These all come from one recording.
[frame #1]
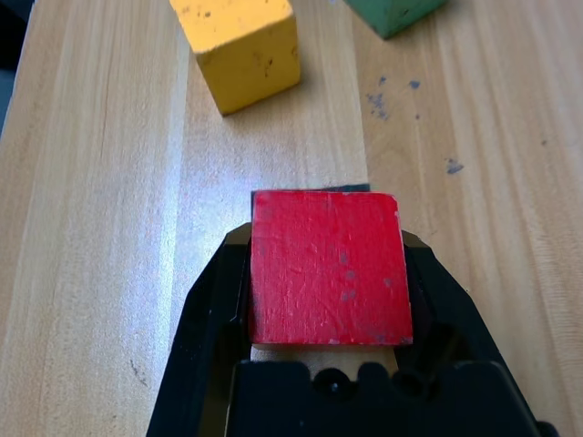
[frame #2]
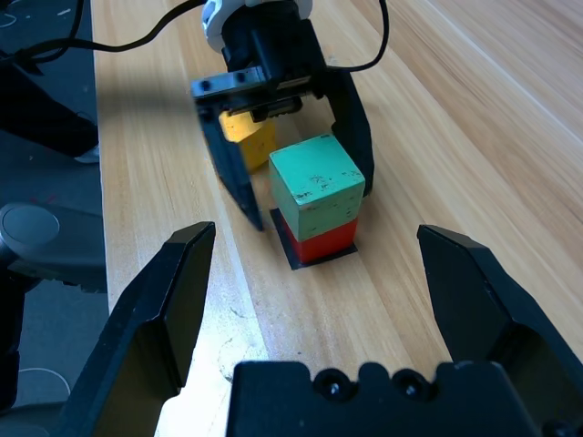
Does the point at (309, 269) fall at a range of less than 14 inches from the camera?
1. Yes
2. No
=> 1
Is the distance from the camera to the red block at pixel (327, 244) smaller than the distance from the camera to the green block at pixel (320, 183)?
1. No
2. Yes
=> 1
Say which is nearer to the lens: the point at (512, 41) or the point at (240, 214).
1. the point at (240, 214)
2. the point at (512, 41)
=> 1
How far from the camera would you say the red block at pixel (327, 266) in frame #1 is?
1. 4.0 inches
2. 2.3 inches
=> 1
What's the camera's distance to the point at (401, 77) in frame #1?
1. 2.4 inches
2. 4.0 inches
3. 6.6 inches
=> 3
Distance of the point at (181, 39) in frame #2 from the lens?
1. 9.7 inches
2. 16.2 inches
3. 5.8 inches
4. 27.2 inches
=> 2
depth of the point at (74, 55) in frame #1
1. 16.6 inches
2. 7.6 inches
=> 2
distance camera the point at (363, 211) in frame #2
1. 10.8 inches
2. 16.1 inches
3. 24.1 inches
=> 1
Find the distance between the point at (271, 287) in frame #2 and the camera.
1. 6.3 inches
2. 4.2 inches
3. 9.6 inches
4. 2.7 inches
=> 3
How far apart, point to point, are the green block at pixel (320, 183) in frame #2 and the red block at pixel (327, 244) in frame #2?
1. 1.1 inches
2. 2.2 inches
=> 2
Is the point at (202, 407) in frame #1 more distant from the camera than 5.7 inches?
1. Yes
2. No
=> 2
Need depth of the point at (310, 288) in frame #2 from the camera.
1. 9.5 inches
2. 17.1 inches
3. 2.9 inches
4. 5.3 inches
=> 1
